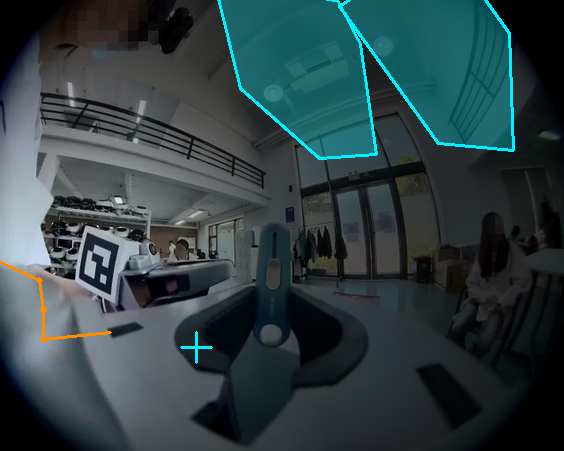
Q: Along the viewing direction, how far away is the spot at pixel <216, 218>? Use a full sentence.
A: The camera sees the spot at pixel <216, 218> at a depth of 6.03 m.
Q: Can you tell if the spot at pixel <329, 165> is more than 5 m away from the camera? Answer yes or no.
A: no
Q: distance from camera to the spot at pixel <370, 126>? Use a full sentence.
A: From where the picture was taken, the spot at pixel <370, 126> is about 2.83 m away.
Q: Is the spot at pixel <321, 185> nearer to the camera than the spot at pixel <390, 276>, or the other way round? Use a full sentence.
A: Depth-wise, of the spot at pixel <390, 276> and the spot at pixel <321, 185>, the nearer is the spot at pixel <390, 276>.
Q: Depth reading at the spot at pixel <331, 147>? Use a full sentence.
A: The spot at pixel <331, 147> is at a depth of 3.53 m.
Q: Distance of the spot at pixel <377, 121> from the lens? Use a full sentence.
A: Along the camera's viewing axis, the spot at pixel <377, 121> is 2.68 m out.
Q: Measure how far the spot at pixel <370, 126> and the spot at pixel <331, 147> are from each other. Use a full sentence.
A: The spot at pixel <370, 126> and the spot at pixel <331, 147> are 1.34 m apart.
